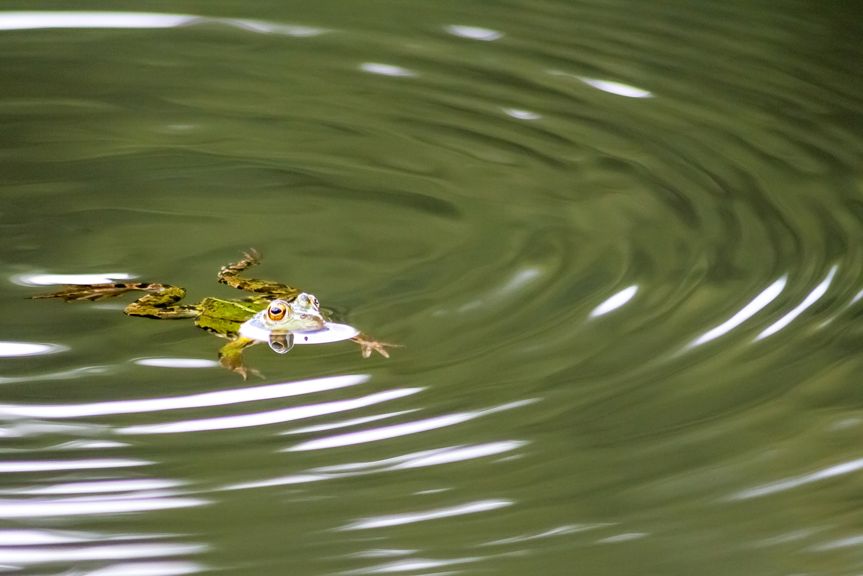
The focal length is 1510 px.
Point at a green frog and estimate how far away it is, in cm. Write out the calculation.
Pixel: (229, 314)
Opposite edges: (30, 296), (395, 345)
Size in pixels = sqrt((395 - 30)**2 + (345 - 296)**2) = 368 px
Actual size ~ 8.0 cm
Distance from the camera = focal length * actual size / size in pixels = 1510 * 8.0 / 368 = 32.8 cm
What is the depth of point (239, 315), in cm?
32.8
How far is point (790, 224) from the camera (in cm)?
36.6
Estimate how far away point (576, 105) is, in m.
0.454
